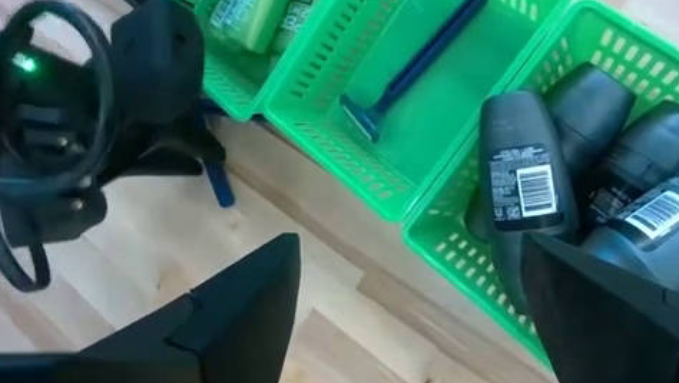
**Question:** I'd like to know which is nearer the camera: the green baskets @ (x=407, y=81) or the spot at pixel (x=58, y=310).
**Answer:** The green baskets @ (x=407, y=81).

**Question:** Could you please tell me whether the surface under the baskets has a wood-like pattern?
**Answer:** Yes, the surface has a light wood-like pattern.

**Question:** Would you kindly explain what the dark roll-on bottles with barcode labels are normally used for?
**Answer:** They are normally used to apply deodorant to the underarms.

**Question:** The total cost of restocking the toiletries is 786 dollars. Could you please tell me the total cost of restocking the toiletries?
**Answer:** The total cost of restocking the toiletries is 786 dollars.

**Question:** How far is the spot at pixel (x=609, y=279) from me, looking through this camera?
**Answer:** Around 3.0in.

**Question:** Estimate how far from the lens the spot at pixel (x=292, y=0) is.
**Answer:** Around 12.1in.

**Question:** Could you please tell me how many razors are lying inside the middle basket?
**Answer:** Just one

